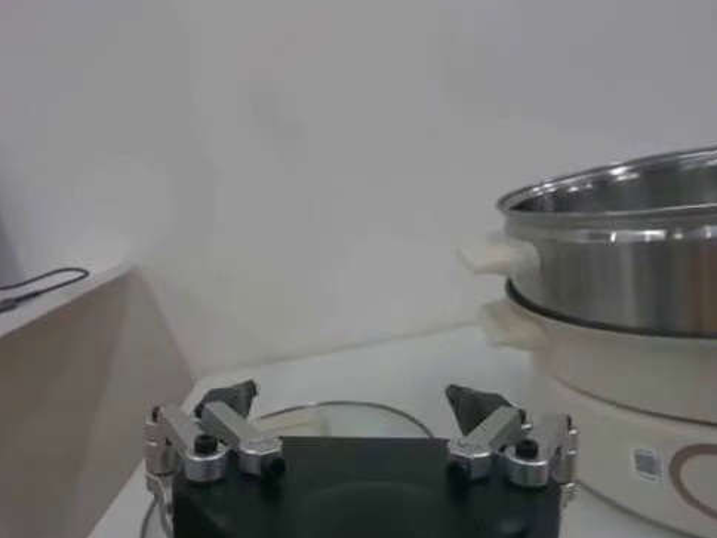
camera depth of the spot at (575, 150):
27.7 inches
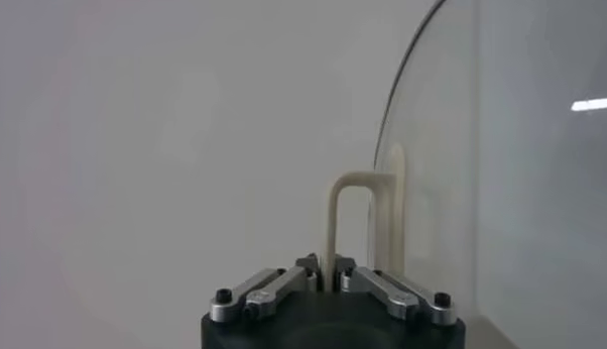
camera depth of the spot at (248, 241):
23.3 inches
